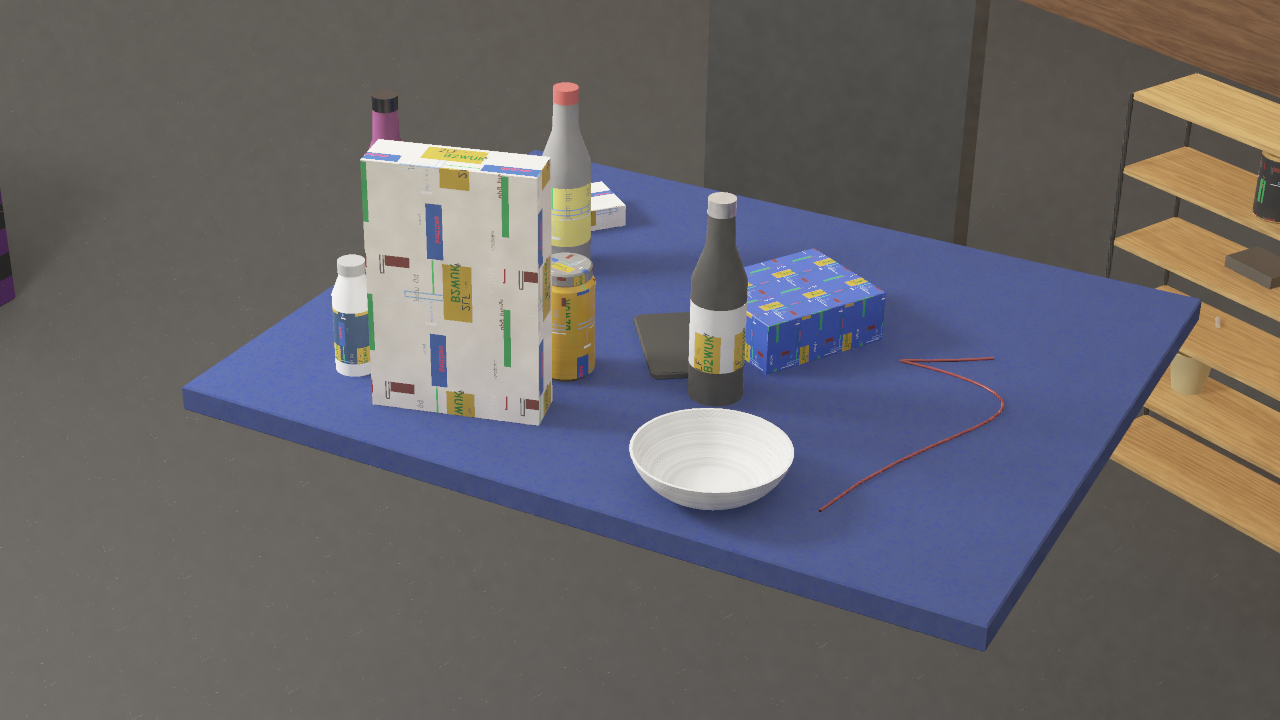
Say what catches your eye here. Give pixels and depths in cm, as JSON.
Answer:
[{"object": "bottle", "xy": [718, 311], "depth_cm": 222.9}]

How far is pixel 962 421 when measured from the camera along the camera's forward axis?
226.4 cm

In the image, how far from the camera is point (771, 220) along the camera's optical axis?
2.705m

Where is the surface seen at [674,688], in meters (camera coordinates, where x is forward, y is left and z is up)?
(3.182, -0.052, -0.491)

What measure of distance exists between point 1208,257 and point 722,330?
160.3cm

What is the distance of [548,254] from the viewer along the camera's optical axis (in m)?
2.190

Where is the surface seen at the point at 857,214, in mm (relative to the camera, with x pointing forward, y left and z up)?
(3869, -396, 265)

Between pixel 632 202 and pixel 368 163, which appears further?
pixel 632 202

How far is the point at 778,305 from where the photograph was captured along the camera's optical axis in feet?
7.747

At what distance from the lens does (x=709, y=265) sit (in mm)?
2217

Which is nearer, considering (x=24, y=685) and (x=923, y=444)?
(x=923, y=444)

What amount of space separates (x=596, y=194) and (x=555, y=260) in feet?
1.370

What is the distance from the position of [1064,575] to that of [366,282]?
164.7 cm

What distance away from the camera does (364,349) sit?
231.7 cm

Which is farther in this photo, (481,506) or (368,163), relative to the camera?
(481,506)

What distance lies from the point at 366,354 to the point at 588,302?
0.826 feet

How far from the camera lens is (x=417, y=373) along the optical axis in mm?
2244

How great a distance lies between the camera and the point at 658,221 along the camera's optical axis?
2697 mm
